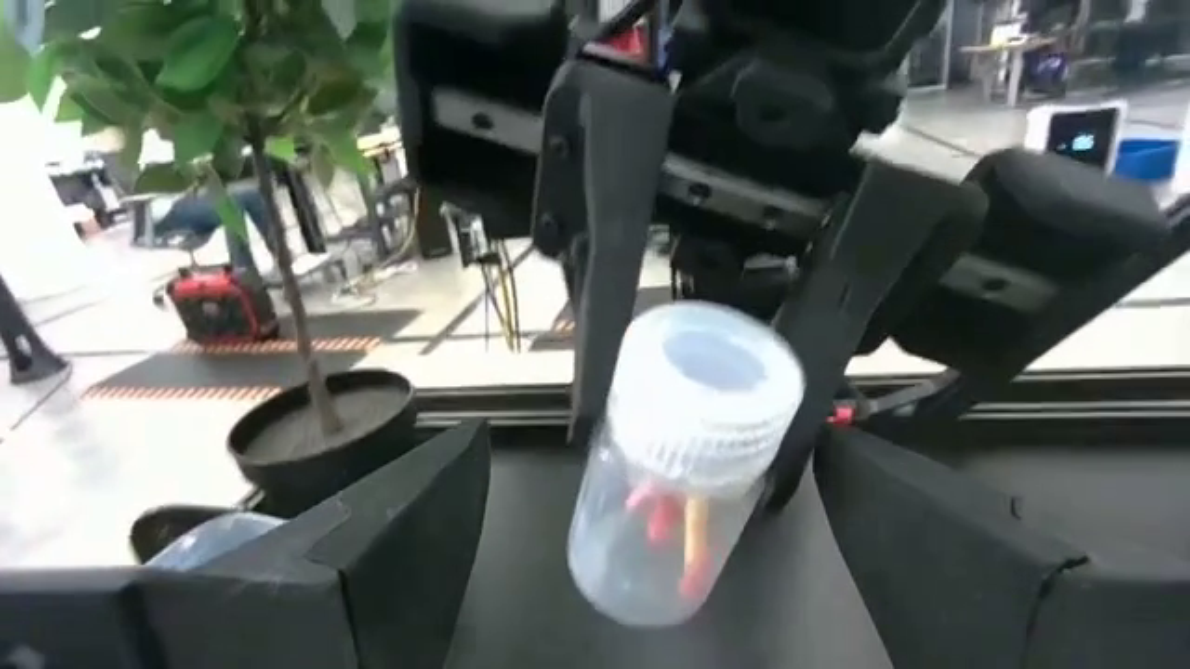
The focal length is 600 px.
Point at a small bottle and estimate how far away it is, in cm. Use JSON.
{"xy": [709, 383], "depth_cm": 9.5}
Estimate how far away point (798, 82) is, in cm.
13.5
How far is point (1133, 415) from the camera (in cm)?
41.0
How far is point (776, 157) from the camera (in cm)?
14.8
